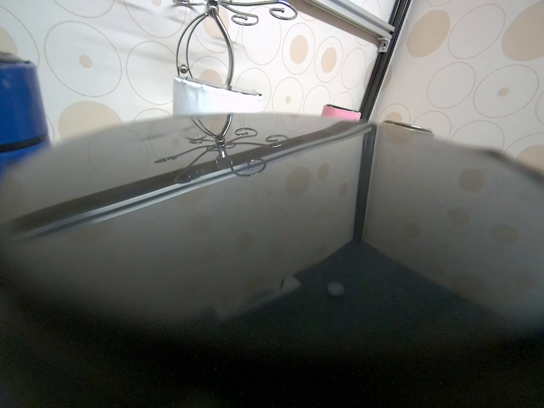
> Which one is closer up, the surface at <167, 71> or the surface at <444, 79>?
surface at <167, 71>
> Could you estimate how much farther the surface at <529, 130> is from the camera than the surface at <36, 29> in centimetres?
18.2
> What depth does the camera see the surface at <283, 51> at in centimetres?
56.1
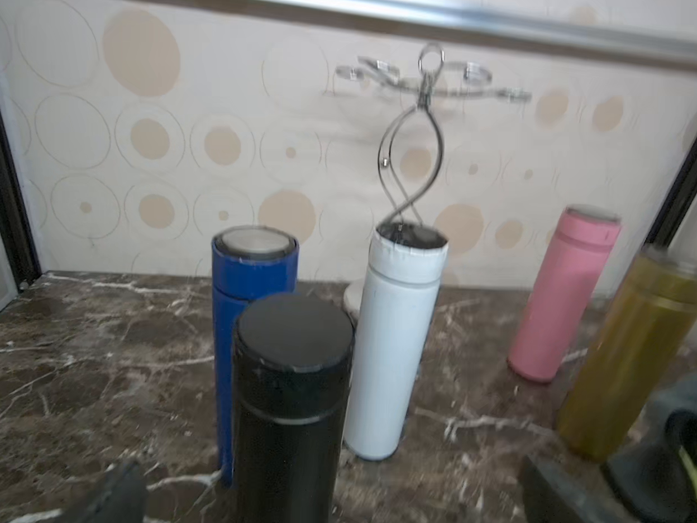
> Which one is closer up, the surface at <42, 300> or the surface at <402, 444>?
surface at <402, 444>
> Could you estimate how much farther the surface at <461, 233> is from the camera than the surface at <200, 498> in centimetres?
43.0
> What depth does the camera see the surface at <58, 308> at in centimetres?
52.3
